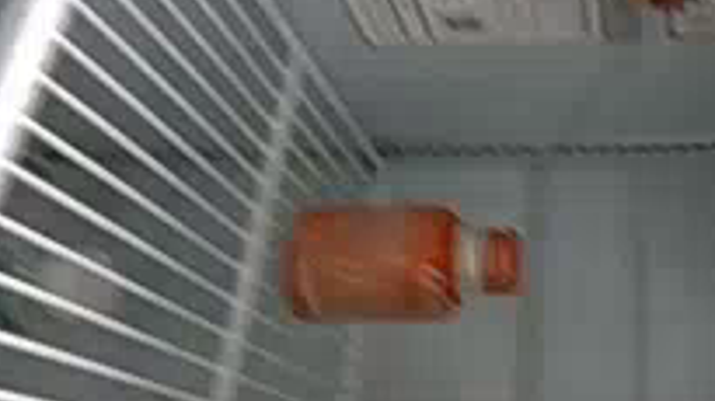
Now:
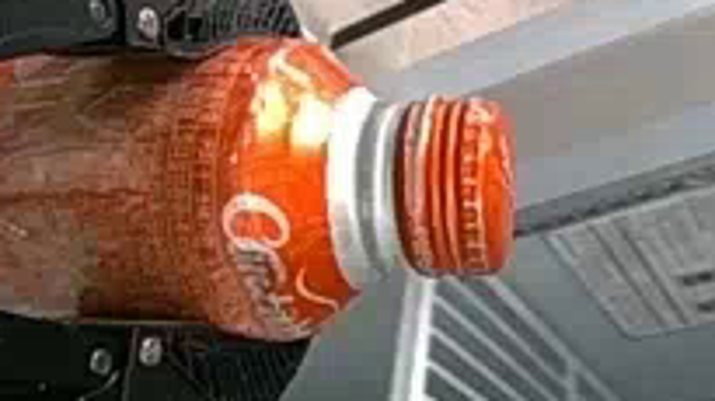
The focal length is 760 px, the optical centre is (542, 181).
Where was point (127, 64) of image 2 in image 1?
out of view
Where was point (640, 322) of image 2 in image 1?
[381, 26]
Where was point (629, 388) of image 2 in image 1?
[363, 105]
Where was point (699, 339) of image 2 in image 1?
[442, 62]
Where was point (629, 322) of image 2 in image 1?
[370, 24]
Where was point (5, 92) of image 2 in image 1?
out of view
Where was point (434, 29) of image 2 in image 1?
out of view
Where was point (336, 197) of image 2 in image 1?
out of view
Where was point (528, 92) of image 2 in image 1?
out of view
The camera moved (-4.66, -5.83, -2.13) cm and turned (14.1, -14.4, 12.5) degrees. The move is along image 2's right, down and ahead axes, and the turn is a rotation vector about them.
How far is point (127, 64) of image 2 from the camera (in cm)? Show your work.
In image 1: out of view, so can't triangulate
Estimated depth ≈ 14.7 cm
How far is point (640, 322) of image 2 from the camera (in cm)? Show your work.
In image 1: (381, 26)
Lens distortion: small
With the camera's turn undone = (381, 26) rotated by (-14.1, 14.4, -12.5) degrees = (566, 232)
Shift in y = 232 - 322 = -90 px
Pixels from centre = 232 - 181 = 51 px
Depth = (focal length × move down - pixels from centre × move ahead) / shift = (760 × (-5.83) - 51 × (-2.13)) / (-90) = (-4430.8 - (-108.63)) / (-90) = -4322.17 / (-90) = 48.0 cm
